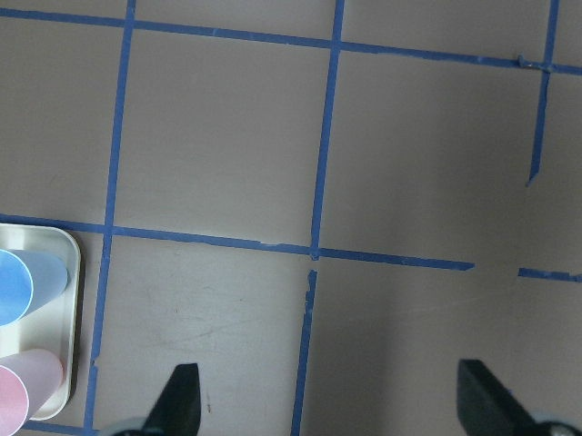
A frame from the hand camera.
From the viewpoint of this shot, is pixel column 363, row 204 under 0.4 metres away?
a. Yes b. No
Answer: b. No
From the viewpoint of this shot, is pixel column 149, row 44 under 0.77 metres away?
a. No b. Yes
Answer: b. Yes
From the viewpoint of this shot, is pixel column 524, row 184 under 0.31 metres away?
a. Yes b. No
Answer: b. No
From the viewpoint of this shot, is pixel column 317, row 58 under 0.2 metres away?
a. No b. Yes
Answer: a. No
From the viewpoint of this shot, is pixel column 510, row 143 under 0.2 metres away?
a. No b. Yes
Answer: a. No
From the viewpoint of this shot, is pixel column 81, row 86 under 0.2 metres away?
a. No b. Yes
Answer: a. No
